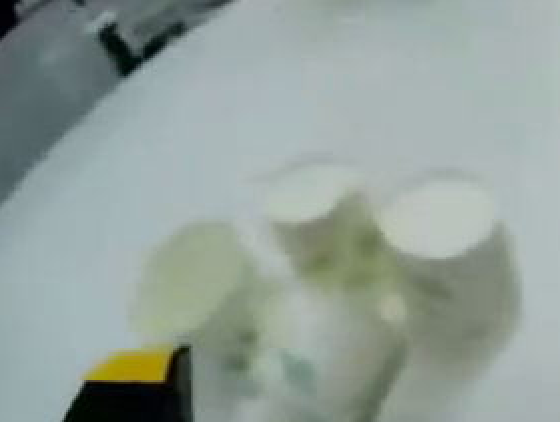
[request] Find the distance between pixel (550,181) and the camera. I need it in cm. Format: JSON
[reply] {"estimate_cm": 25.2}
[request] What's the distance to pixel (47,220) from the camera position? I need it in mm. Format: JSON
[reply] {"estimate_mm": 577}
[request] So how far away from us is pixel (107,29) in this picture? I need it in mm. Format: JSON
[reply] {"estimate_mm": 2443}
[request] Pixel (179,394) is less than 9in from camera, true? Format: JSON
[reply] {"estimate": true}
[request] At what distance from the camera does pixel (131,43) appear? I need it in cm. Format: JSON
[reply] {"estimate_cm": 248.1}
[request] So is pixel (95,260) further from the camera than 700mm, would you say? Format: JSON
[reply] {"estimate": false}
